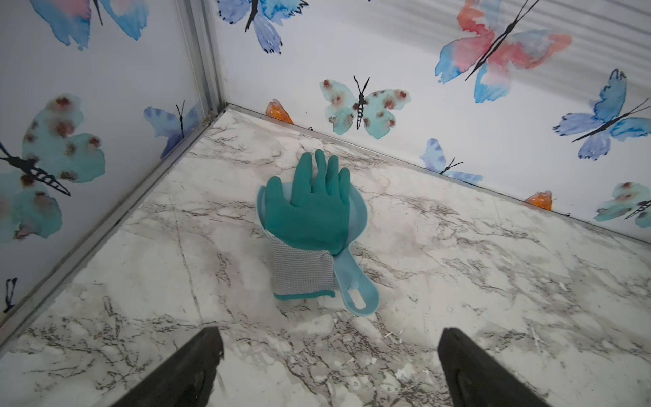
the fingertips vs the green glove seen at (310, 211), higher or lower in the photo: Lower.
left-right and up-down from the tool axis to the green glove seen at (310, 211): Left: 23 millimeters / down: 50 millimeters.
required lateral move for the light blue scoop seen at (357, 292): Right.
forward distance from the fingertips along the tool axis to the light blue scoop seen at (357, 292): 122 millimeters.
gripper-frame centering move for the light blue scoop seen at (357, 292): Right: 32 millimeters / down: 104 millimeters.
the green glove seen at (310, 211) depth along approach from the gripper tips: 201 millimeters.
